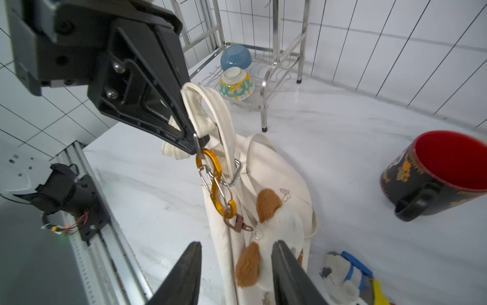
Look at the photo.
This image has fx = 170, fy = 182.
The black mug, left or right of the fingertips, and how much? -> Right 13.8 inches.
How far is it, along the gripper's heading, from the fingertips to the black mug? -> About 8.1 inches.
